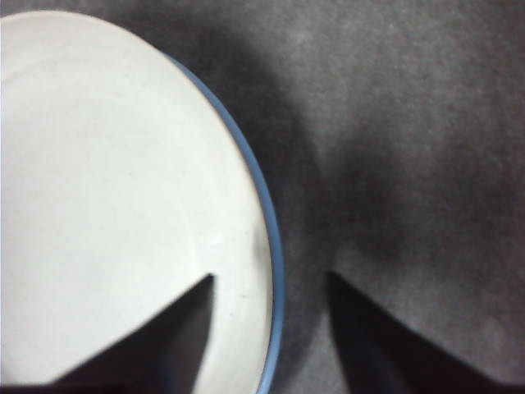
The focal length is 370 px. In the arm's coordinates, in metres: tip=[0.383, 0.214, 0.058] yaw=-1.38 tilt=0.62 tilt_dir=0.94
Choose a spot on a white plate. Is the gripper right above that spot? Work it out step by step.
White plate: at (107, 205)
Spot straight below the gripper: (272, 284)
Error right in the image ≈ -0.085 m
Error up in the image ≈ 0.028 m
Image right, in the arm's axes = (cos(yaw), sin(yaw)) = (cos(-1.38), sin(-1.38)) = (0.190, -0.982)
Image up, in the arm's axes = (-sin(yaw), cos(yaw)) = (0.982, 0.190)
Move = error right * image right + error up * image up = -0.085 * (0.190, -0.982) + 0.028 * (0.982, 0.190) = (0.011, 0.089) m
Target = tip + move = (0.383, 0.214) + (0.011, 0.089) = (0.394, 0.303) m
Distance to move = sqrt(0.011^2 + 0.089^2) = 0.090 m
Lined up (within 0.02 m)? 0.090 >= 0.02, so no
